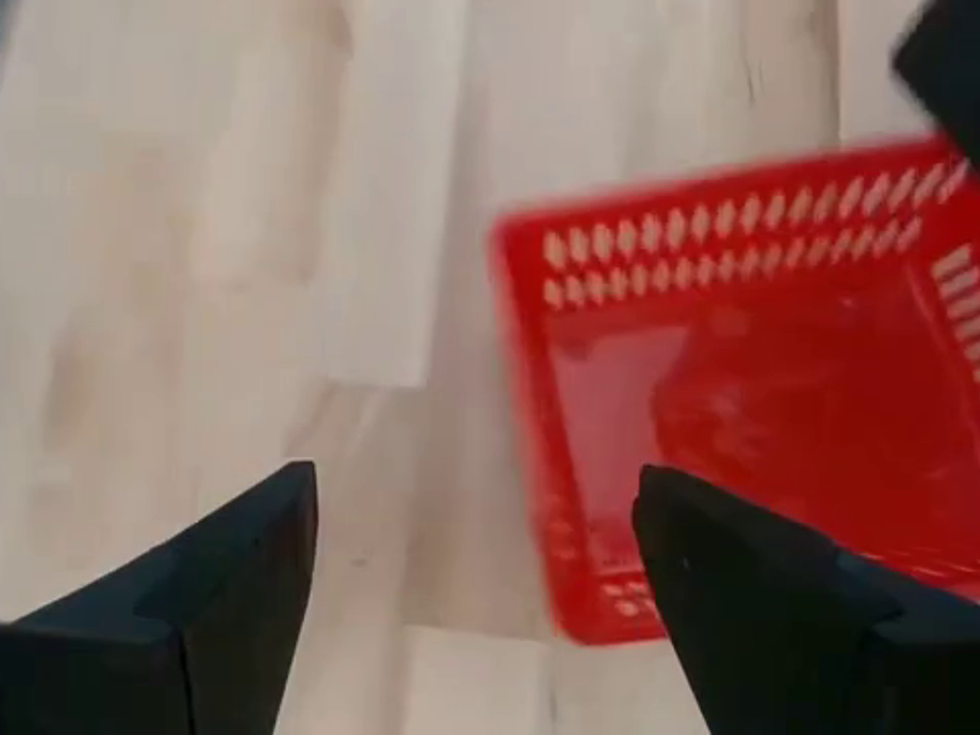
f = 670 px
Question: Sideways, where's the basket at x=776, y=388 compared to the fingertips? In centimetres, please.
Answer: That's 11.0 cm right.

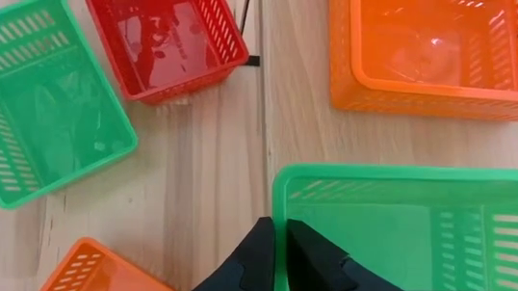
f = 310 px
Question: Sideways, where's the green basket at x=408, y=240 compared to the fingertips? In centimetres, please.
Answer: That's 8.2 cm right.

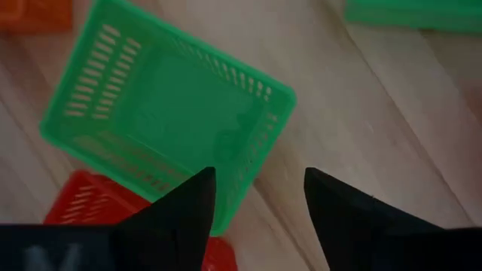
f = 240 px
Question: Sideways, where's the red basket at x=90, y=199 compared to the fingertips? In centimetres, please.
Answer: That's 13.3 cm left.

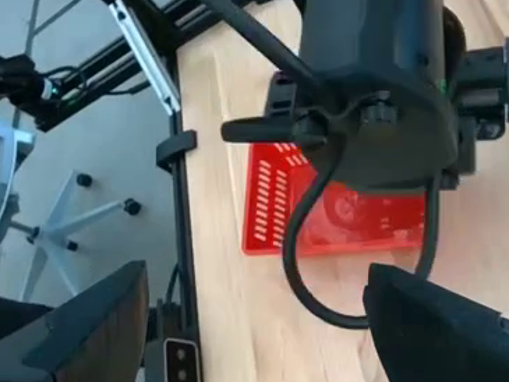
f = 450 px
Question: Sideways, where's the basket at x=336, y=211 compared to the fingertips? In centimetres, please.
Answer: That's 9.3 cm right.

